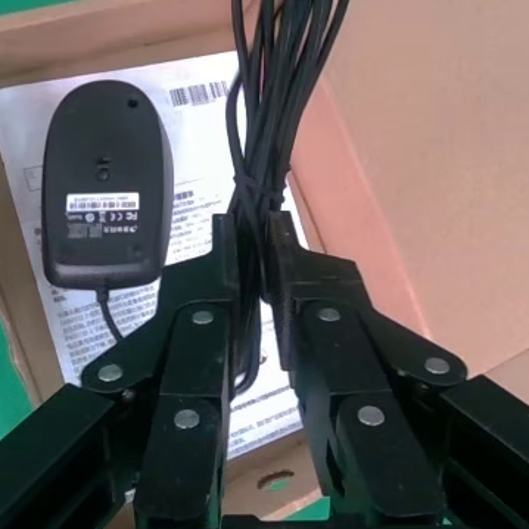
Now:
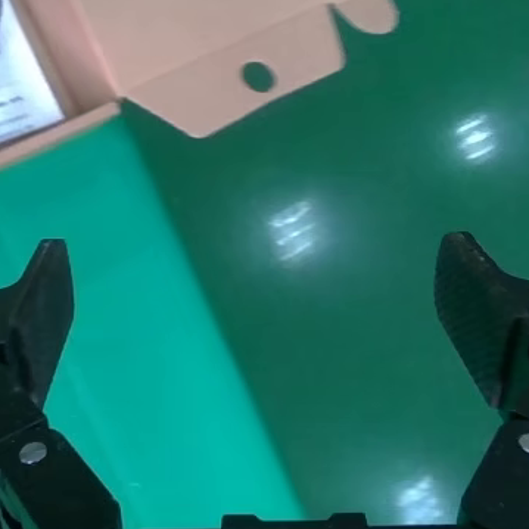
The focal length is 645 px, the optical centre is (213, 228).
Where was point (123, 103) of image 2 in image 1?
hidden
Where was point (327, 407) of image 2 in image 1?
out of view
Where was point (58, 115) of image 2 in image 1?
hidden
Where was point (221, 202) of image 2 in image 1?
hidden
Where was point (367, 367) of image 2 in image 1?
out of view
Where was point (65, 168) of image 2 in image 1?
hidden
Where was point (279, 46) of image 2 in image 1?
out of view
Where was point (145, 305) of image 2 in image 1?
out of view
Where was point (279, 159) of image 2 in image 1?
out of view
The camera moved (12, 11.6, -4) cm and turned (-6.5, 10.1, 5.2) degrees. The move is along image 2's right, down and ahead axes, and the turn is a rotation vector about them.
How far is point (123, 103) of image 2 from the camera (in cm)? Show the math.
Match in image 1: hidden, so can't triangulate
Depth ~ 38.1 cm
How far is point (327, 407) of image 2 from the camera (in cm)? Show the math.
Match in image 1: out of view, so can't triangulate
Depth ~ 49.5 cm
